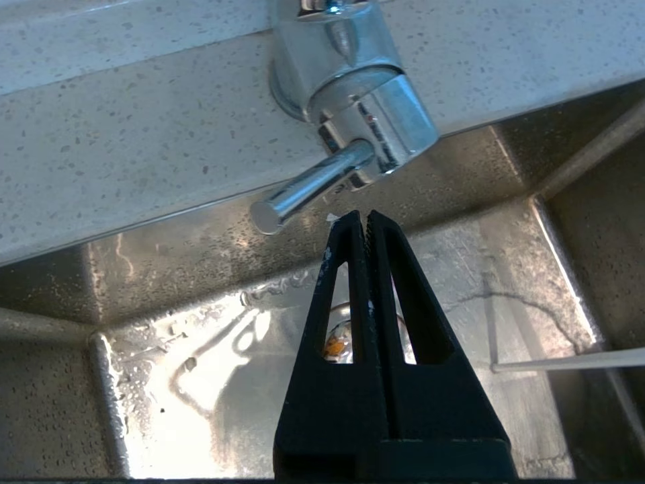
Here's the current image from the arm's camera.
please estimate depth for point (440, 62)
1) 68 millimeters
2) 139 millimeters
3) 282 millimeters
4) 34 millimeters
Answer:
3)
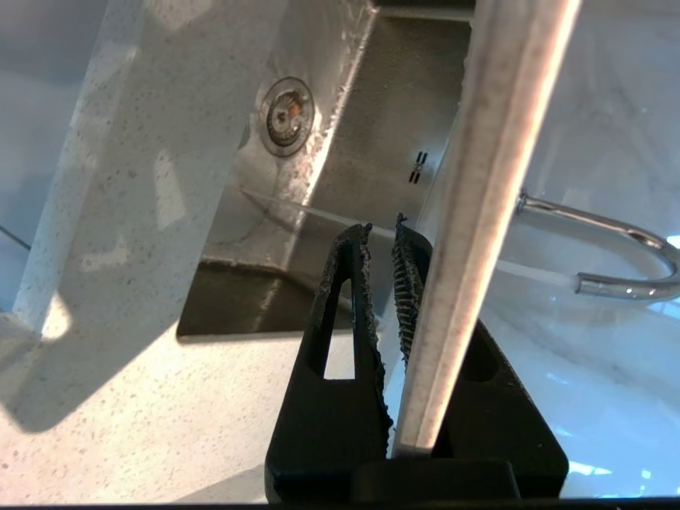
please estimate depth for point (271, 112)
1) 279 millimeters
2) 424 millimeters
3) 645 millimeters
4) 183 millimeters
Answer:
3)
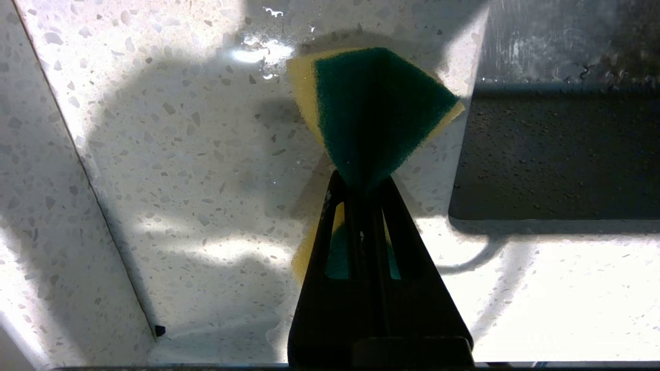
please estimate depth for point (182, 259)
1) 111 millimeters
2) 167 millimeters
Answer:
2)
